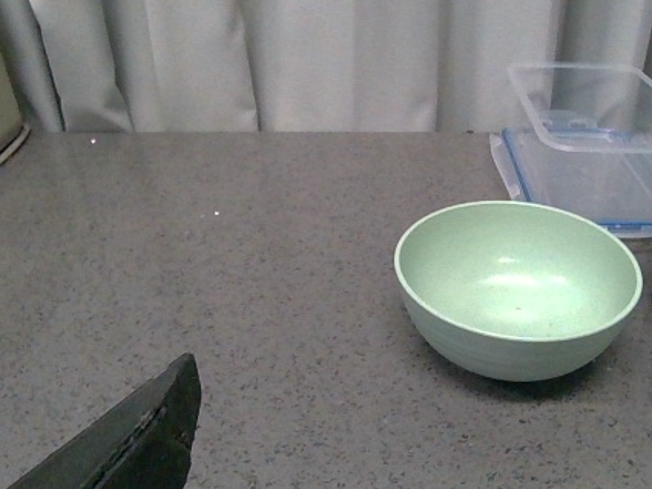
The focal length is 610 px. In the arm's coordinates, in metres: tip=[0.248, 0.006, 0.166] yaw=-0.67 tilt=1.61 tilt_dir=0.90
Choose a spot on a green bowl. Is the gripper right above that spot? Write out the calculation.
Green bowl: at (520, 290)
Spot straight below the gripper: below the picture
Gap right in the picture: about 0.076 m
Gap up in the picture: about 0.259 m
Picture right, in the arm's axes = (cos(yaw), sin(yaw)) = (cos(-0.67), sin(-0.67)) = (0.784, -0.621)
Picture up, in the arm's axes = (-sin(yaw), cos(yaw)) = (0.621, 0.784)
Move = gap right * picture right + gap up * picture up = 0.076 * (0.784, -0.621) + 0.259 * (0.621, 0.784) = (0.220, 0.156) m
Goal = tip + move = (0.248, 0.006) + (0.220, 0.156) = (0.468, 0.162) m
Length of the move = sqrt(0.220^2 + 0.156^2) = 0.270 m
Lined up (within 0.02 m)? 0.270 >= 0.02, so no
